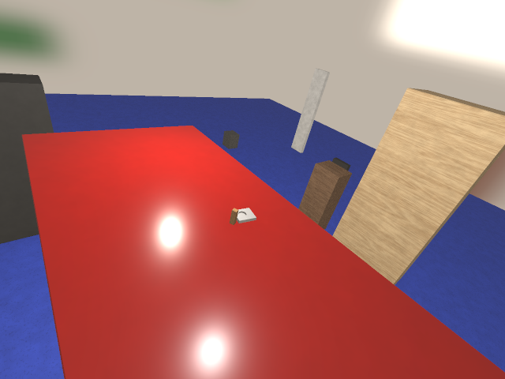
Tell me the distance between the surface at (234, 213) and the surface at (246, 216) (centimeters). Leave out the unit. 6
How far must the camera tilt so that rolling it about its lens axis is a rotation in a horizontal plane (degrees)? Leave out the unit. 58
